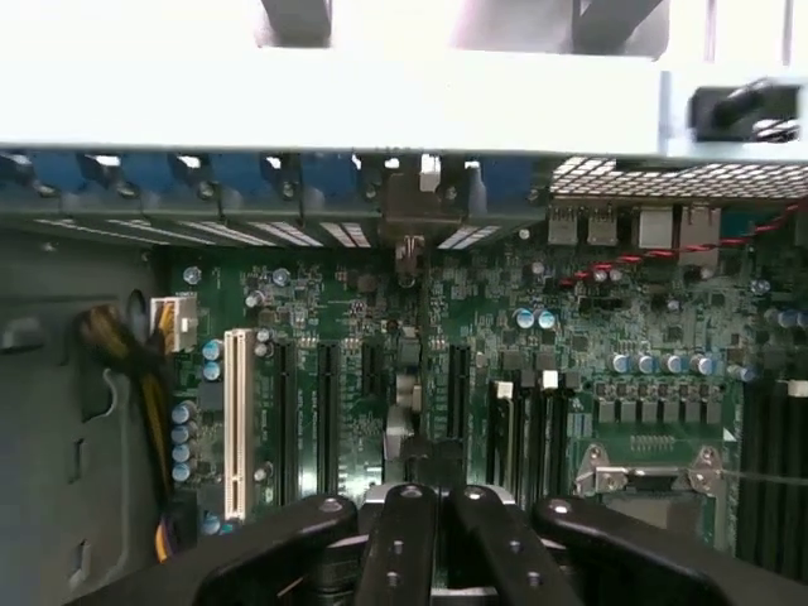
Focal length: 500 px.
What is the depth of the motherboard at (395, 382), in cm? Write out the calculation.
Actual span ≈ 27.4 cm
Edges: (176, 377), (743, 392)
Span in pixels = √((743 − 176)² + (392 − 377)²) = 567 px
Distance from the camera = focal length × actual span ÷ span in pixels = 500 × 27.4 ÷ 567 = 24.2 cm
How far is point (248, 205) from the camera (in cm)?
12.5
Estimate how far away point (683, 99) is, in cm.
8.5
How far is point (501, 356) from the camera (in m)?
0.237
